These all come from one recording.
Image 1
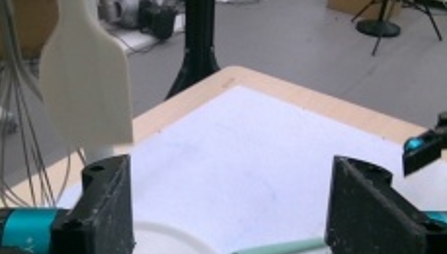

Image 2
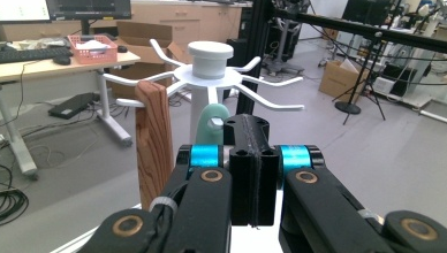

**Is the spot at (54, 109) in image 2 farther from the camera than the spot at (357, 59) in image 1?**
no

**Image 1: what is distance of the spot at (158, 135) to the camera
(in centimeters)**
60

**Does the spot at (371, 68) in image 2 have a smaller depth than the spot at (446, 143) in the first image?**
no

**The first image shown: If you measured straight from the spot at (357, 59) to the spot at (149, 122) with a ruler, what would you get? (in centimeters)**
201

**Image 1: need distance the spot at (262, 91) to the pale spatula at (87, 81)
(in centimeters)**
54

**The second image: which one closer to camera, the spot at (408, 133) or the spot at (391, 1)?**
spot at (408, 133)

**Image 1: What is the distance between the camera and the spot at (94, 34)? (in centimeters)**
21

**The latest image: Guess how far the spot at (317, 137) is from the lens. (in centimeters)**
214

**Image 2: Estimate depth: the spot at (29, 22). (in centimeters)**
133

